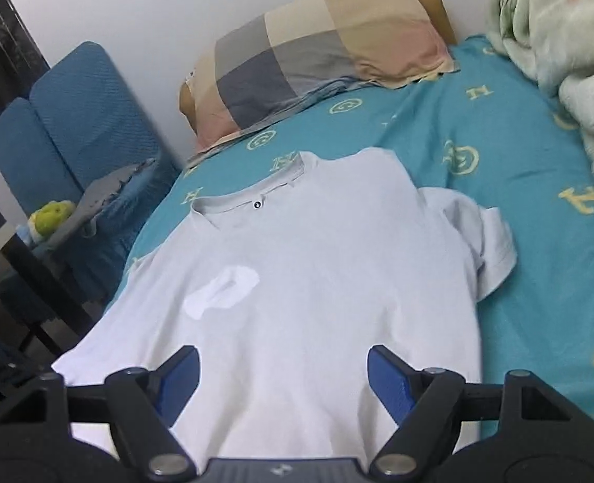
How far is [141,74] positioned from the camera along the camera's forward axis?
1.198 metres

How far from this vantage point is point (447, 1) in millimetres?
978

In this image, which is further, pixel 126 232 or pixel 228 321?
pixel 126 232

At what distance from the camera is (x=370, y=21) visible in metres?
0.857

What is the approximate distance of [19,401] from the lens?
6.1 centimetres

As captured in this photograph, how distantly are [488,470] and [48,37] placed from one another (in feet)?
5.397

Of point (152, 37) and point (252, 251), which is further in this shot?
point (152, 37)

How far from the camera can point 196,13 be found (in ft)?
3.503

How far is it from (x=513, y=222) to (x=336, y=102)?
582 mm

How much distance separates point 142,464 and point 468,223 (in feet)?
1.022

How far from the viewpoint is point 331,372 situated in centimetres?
25.9

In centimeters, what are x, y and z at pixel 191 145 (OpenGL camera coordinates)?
(-38.0, 35.3, -134.7)

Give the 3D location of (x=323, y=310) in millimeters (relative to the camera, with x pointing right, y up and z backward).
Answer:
(22, -56, -311)

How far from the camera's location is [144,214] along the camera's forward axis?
1.042 metres

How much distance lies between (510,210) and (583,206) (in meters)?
0.080

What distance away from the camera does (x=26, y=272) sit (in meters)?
0.762

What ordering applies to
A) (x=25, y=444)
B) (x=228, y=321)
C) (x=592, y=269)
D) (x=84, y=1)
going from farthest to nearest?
1. (x=84, y=1)
2. (x=228, y=321)
3. (x=592, y=269)
4. (x=25, y=444)

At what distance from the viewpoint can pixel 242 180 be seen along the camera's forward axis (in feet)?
2.222

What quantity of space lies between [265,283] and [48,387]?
0.311 m

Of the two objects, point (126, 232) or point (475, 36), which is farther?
point (126, 232)

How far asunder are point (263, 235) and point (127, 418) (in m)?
0.406

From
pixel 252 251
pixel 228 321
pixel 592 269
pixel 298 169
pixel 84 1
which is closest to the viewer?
pixel 592 269

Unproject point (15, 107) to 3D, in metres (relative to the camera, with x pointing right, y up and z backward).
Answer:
(-1.072, 0.536, -1.136)
